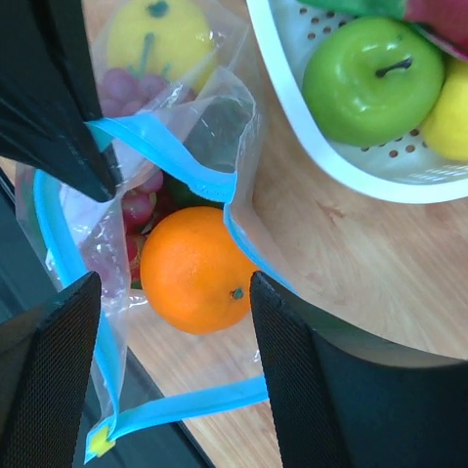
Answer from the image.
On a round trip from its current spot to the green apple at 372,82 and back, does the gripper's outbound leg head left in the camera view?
no
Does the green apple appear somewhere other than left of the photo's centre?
yes
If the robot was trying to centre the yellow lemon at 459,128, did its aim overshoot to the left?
yes
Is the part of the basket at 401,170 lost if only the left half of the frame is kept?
yes
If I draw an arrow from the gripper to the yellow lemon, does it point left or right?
right
